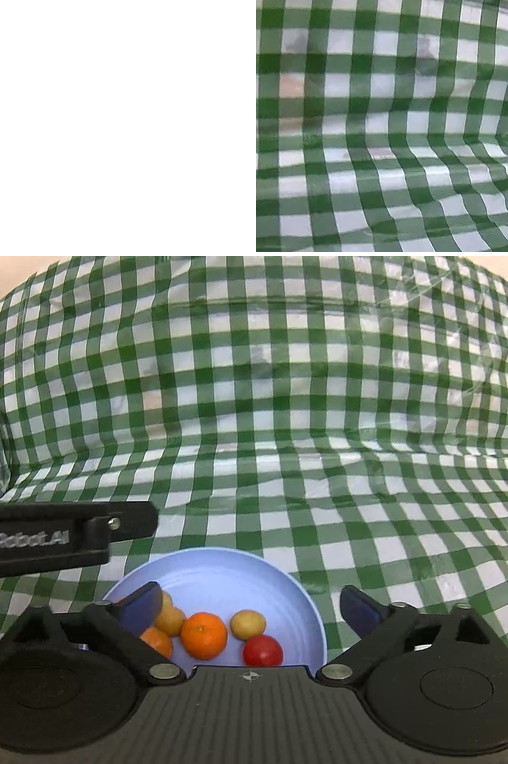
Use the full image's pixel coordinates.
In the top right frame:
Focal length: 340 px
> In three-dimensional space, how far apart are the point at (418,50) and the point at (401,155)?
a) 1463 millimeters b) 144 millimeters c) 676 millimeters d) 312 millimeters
b
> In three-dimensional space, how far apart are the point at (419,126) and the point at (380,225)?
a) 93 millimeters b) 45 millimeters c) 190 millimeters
c
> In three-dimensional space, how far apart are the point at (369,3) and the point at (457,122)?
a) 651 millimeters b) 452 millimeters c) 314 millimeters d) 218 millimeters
d
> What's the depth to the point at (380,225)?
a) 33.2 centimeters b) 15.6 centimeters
a
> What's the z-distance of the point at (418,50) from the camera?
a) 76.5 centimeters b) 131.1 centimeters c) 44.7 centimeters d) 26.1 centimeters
c
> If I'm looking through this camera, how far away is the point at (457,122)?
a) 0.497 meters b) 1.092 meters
a
